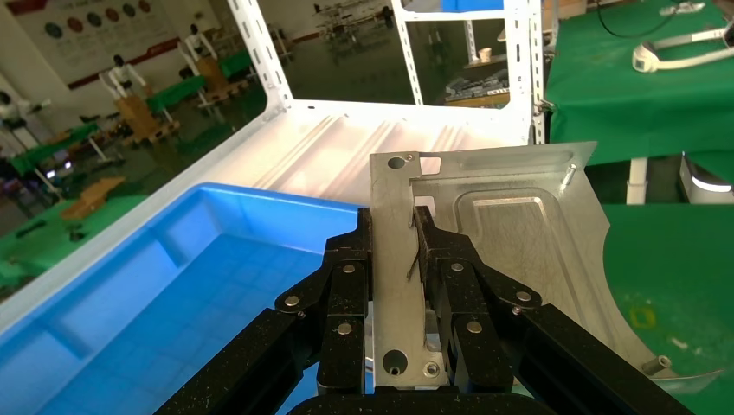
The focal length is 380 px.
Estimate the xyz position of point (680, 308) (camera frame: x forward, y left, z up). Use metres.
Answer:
(0.550, -0.461, -0.142)

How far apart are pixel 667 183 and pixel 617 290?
4.180 feet

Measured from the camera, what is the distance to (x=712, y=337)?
0.505 metres

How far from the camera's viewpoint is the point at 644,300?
58.0 cm

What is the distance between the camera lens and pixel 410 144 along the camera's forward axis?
668mm

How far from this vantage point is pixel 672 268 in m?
0.606

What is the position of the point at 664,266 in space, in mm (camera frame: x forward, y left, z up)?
(614, -488, -90)

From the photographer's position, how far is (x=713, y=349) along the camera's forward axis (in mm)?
492

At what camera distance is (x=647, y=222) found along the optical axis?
705 millimetres

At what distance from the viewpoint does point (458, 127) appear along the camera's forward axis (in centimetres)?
67.1

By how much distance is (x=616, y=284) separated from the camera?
62.4 centimetres

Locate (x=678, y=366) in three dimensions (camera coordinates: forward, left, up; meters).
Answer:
(0.493, -0.409, -0.204)

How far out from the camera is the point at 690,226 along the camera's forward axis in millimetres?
666
